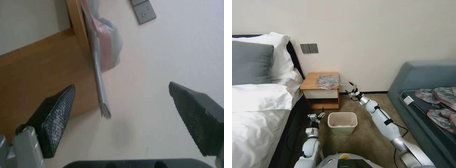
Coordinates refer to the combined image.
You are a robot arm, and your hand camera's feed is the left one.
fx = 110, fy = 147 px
Taking depth into account, pixel [95, 121] and pixel [183, 18] are 54.1 centimeters apart.
From the viewpoint of this photo, pixel [183, 18] is 53.6 centimeters away.
Pixel [75, 21] sits 15.7 centimeters from the camera.
The camera sees pixel [139, 35] at a depth of 53.5 centimeters.
The range from the camera to pixel [151, 86] is 47.9 centimeters.
In this image, the depth of pixel [43, 68] is roughly 18.8 centimeters.
